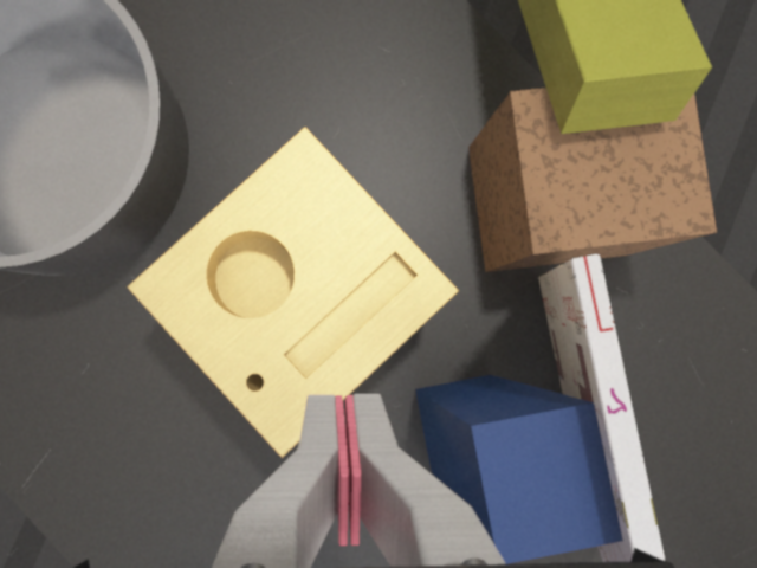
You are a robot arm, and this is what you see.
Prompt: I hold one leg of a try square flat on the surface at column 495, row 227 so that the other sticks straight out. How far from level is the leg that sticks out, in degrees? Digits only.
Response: 0

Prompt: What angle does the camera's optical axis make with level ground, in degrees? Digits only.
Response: 84

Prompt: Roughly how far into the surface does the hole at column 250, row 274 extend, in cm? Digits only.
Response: 2.1

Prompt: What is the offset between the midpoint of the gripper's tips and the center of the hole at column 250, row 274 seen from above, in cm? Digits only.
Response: 5.5

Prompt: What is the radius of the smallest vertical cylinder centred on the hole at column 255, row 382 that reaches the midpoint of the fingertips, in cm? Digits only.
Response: 3.1

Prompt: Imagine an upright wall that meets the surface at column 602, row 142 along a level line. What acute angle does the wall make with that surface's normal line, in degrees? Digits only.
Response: 0

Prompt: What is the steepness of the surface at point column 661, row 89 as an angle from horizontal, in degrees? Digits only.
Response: 69

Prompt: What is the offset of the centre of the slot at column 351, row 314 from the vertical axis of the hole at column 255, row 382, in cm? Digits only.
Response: 4.3

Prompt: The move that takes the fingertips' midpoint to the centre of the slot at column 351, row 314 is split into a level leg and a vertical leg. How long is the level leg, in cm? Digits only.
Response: 3.1

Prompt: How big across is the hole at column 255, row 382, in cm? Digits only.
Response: 0.7

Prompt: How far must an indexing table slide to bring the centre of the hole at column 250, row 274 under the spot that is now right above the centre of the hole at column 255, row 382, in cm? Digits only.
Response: 3.9

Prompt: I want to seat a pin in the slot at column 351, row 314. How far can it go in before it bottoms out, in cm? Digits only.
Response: 0.5

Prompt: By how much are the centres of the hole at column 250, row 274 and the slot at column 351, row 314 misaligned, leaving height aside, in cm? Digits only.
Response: 4.0

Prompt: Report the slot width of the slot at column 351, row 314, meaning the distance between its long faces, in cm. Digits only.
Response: 1.2

